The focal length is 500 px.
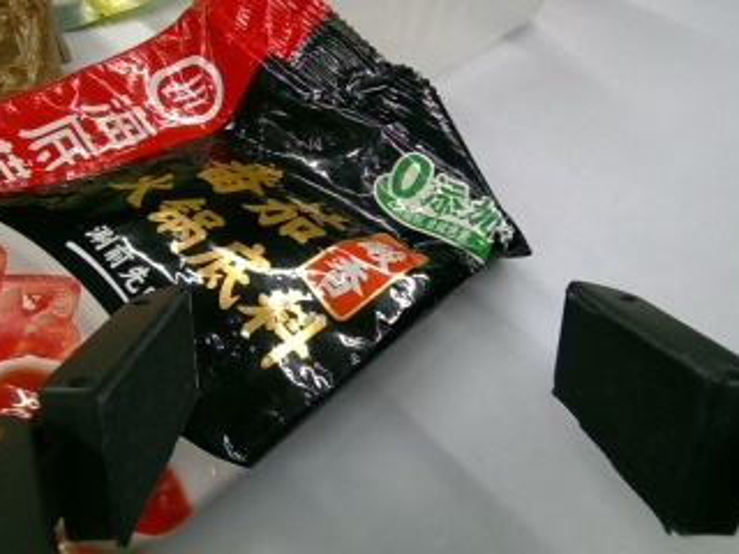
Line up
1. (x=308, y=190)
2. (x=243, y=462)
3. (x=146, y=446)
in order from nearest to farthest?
(x=146, y=446), (x=243, y=462), (x=308, y=190)

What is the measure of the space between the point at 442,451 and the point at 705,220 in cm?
13.3

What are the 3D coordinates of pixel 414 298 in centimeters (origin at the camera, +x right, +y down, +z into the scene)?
(1.1, 0.5, 12.5)

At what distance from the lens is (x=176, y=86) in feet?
0.554

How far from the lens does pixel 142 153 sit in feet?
0.501

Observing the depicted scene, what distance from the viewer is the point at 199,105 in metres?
0.168

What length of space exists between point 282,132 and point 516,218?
86 millimetres

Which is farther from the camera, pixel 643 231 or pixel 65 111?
pixel 643 231

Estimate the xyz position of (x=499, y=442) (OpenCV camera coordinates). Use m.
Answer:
(0.034, 0.043, 0.133)

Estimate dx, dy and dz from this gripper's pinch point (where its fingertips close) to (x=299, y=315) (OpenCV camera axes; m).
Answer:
(-0.017, 0.000, 0.003)

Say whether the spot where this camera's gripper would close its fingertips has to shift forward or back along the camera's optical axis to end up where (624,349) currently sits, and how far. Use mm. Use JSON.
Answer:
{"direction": "back", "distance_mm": 31}

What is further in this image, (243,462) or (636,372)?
(243,462)

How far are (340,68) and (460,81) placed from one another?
0.254 ft

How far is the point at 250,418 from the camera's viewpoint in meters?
0.104

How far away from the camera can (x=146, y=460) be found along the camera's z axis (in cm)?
6.7

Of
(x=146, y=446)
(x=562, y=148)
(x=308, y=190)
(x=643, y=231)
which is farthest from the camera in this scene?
(x=562, y=148)

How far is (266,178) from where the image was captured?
0.149m

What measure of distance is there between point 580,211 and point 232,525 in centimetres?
15.2

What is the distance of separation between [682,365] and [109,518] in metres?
0.078

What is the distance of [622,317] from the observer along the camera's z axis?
0.084m

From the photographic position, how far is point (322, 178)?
0.150 metres

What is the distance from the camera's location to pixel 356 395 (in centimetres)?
13.6

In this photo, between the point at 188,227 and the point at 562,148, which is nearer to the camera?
the point at 188,227

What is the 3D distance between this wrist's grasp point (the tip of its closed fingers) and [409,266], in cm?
2.2

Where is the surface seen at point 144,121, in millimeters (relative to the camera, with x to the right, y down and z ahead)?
(-75, -52, 160)

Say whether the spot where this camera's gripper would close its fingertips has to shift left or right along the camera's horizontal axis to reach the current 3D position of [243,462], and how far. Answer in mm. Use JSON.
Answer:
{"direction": "left", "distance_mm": 26}

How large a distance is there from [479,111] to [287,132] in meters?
0.094
